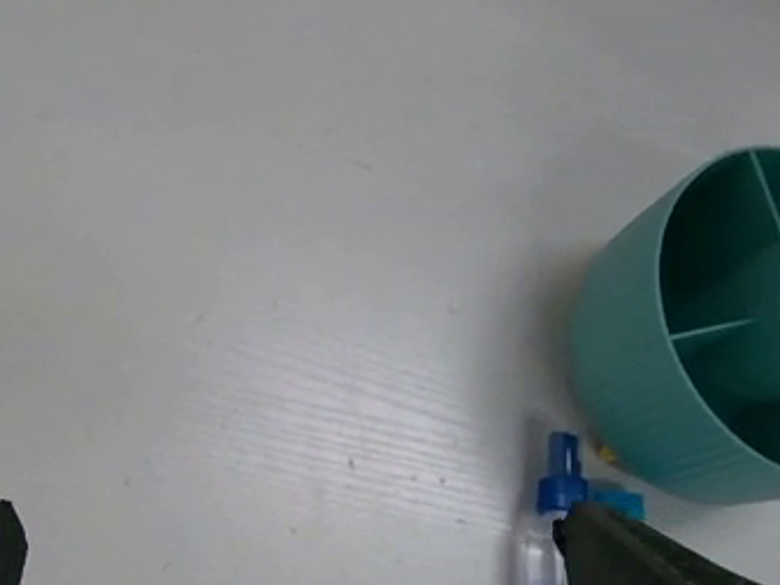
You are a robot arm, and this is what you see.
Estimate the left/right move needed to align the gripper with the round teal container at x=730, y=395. Right 7.3 inches
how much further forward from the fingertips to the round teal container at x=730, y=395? 7.1 inches
